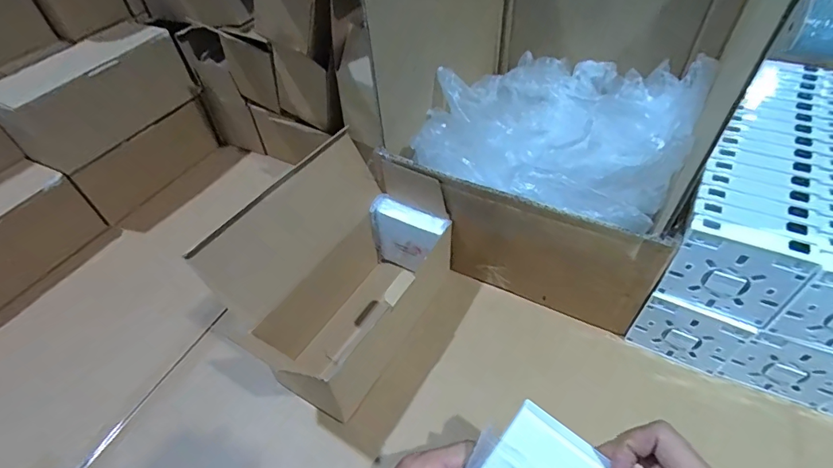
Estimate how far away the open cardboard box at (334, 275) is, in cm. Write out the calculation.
Edges: (448, 220), (295, 394)
True size ≈ 23.8 cm
Apparent size = √((448 − 295)² + (394 − 220)²) = 232 px
Focal length ≈ 430 px
Depth = focal length × true size / apparent size = 430 × 23.8 / 232 = 44.1 cm
